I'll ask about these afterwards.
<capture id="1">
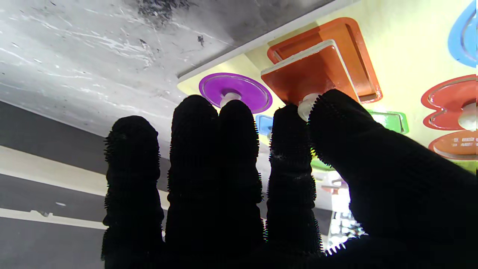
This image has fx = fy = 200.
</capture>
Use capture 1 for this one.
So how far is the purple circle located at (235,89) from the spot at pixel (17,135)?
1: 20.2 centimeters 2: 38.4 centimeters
2: 38.4 centimeters
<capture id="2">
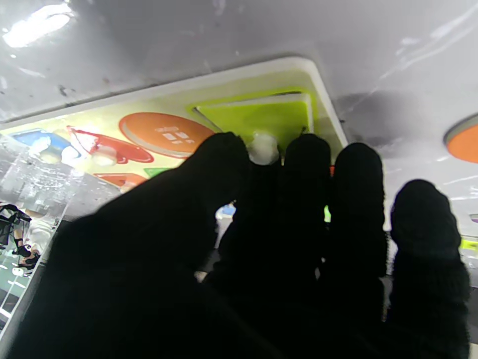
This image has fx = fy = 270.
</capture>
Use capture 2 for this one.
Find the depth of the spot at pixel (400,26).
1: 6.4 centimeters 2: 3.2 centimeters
1: 6.4 centimeters
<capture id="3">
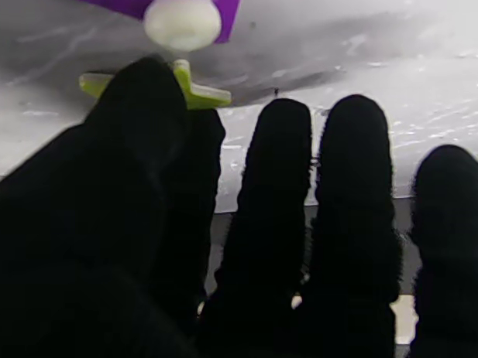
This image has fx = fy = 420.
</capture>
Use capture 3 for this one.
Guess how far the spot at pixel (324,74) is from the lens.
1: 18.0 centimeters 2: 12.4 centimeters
2: 12.4 centimeters
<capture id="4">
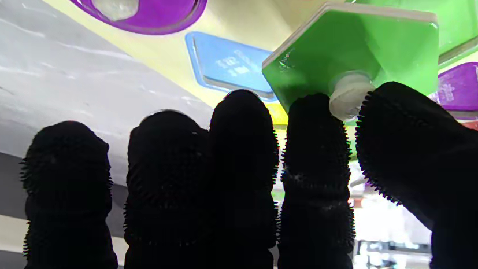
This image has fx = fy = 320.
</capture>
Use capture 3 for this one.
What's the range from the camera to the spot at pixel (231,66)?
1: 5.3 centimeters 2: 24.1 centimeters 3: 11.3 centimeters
3: 11.3 centimeters
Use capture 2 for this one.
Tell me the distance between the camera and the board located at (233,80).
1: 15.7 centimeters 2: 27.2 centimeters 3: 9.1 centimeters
3: 9.1 centimeters
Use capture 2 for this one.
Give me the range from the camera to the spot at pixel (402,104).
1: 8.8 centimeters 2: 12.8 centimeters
1: 8.8 centimeters
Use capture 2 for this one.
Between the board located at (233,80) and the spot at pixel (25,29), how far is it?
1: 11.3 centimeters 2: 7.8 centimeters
2: 7.8 centimeters
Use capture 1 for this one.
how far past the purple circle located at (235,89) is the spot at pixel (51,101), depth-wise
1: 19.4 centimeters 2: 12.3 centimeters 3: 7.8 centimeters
2: 12.3 centimeters
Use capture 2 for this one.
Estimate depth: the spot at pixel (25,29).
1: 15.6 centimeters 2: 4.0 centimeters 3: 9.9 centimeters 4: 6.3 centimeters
3: 9.9 centimeters
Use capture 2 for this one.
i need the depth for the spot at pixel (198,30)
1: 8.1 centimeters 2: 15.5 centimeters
1: 8.1 centimeters
